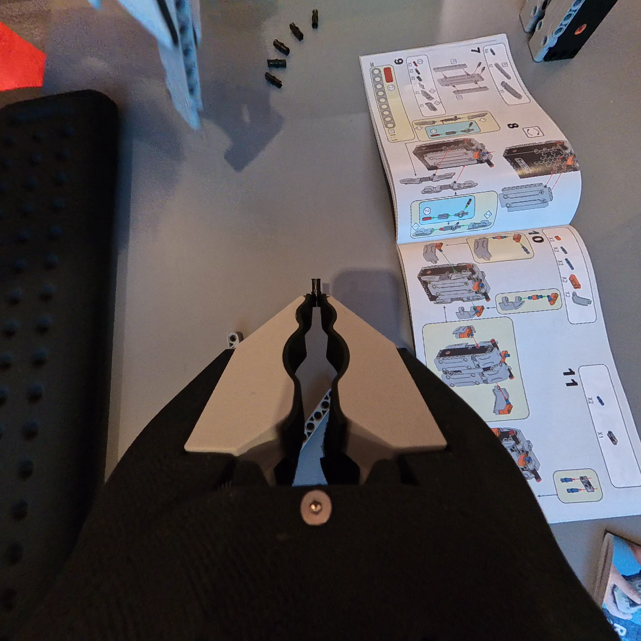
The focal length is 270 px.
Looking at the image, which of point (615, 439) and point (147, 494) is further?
point (615, 439)

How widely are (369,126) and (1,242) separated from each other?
28.8cm

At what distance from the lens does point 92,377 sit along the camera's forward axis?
17.8cm

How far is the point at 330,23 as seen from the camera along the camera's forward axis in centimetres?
24.5

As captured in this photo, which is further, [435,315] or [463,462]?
[435,315]

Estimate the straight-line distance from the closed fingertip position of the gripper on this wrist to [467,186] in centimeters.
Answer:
13.3

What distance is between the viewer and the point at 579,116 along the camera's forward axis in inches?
8.40

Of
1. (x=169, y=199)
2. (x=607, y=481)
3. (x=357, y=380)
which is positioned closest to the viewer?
(x=357, y=380)

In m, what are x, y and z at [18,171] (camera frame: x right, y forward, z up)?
(-0.228, 0.203, 0.113)

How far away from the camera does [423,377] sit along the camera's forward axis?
84 mm

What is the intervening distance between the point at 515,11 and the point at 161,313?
15.56 inches

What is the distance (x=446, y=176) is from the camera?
0.186 m

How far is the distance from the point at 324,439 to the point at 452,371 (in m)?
0.094

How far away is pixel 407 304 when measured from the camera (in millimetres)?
191

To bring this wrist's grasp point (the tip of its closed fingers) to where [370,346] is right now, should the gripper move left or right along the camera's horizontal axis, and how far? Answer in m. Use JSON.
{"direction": "right", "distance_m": 0.019}

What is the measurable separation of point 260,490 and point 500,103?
11.77 inches

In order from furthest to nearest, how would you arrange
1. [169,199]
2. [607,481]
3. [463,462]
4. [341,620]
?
1. [169,199]
2. [607,481]
3. [463,462]
4. [341,620]

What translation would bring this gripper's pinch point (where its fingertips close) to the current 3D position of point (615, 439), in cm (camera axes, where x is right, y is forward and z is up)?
(18.2, 1.1, -8.6)

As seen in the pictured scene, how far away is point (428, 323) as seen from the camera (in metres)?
0.180

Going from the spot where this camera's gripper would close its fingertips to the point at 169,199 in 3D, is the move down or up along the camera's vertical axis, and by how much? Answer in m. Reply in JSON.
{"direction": "up", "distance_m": 0.084}

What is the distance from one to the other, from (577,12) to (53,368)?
0.436m

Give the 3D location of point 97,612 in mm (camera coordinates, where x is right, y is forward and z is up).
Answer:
(-32, 39, -42)

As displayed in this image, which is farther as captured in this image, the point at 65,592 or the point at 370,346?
the point at 370,346

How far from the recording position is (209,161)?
8.75 inches

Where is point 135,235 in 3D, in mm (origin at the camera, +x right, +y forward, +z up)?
(-146, 212, 67)

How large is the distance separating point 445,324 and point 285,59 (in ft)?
0.858

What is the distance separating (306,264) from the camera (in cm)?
20.0
